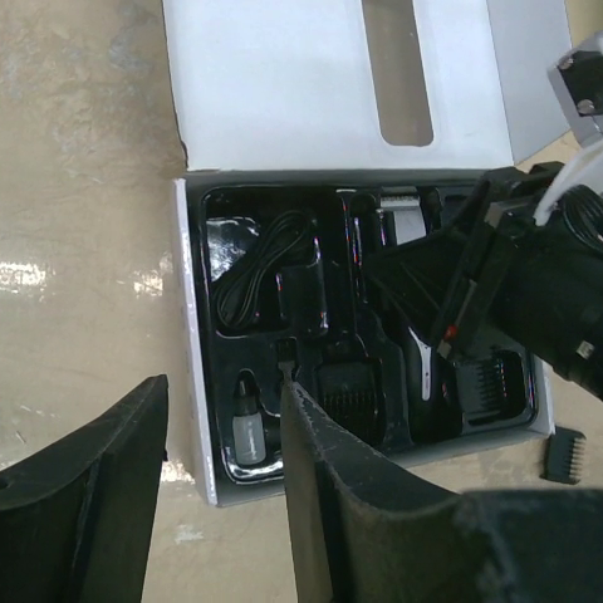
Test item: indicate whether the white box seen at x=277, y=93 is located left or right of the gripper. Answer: right
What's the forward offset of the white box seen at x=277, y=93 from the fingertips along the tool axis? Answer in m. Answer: approx. 0.246 m
